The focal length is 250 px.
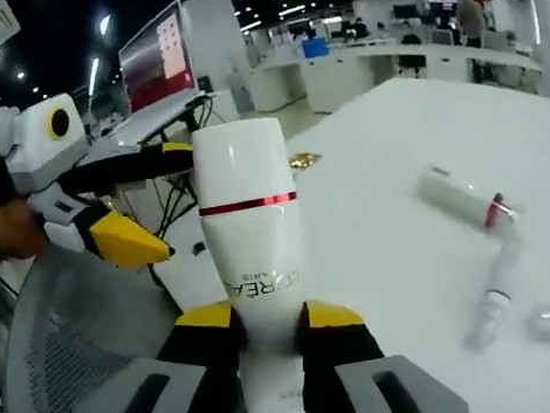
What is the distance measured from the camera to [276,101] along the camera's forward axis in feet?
11.911

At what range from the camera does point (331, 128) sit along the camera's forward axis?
24.03 inches

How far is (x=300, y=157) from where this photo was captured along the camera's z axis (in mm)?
523

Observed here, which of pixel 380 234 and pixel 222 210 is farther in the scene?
pixel 380 234

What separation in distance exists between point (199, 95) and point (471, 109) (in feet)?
2.424

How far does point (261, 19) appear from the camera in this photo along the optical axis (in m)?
4.528

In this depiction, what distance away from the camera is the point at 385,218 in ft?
1.040

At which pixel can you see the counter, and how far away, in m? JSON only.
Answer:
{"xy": [397, 221], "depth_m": 0.305}

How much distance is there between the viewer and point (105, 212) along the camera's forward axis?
123 mm

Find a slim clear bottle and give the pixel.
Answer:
(493,291)

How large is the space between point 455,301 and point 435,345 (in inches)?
2.11

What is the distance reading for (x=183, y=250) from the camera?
377mm

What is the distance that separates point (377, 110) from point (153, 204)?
1.556 m

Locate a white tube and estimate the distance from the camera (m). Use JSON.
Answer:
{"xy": [463, 198], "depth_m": 0.259}

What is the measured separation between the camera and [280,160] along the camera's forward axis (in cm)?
9.5

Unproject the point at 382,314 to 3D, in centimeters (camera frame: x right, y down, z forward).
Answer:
(10.7, 10.9, 21.5)

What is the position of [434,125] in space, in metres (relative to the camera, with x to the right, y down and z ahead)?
(0.387, -0.189, 0.485)

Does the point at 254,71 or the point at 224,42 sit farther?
the point at 224,42

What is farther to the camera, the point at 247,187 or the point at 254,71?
the point at 254,71

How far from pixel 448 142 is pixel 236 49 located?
4692mm
